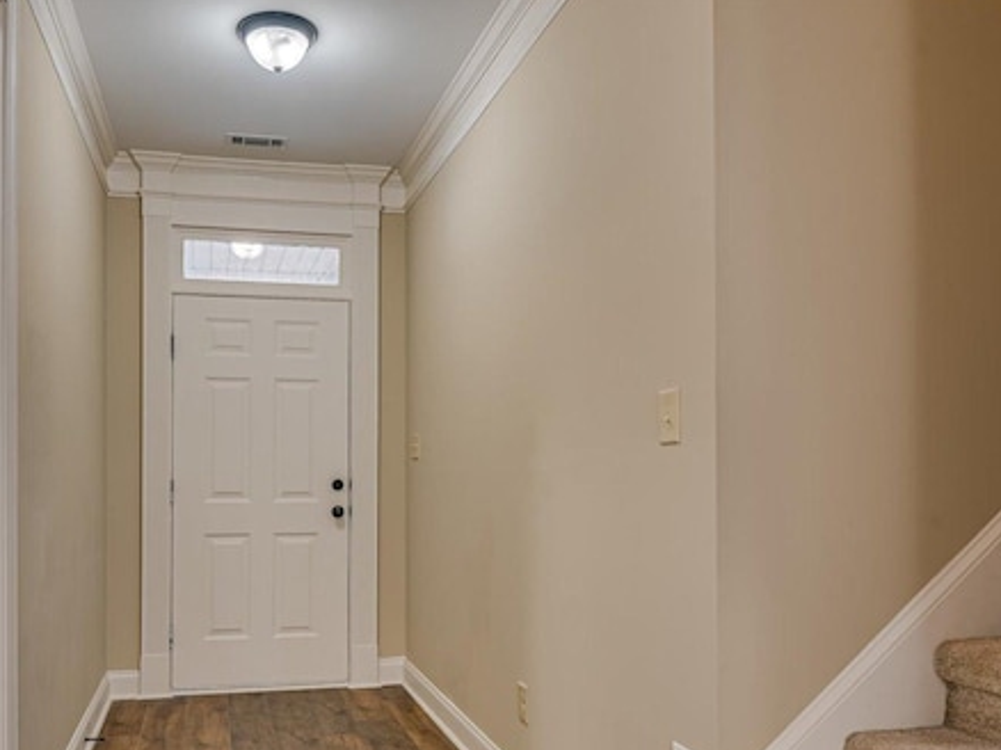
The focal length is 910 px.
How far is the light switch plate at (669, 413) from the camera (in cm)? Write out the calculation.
Endpoints: (669, 388), (669, 446)
Physical span ~ 12.5 cm
Span in pixels = 446 - 388 = 58 px
Distance = focal length * physical span / span in pixels = 910 * 12.5 / 58 = 196.1 cm
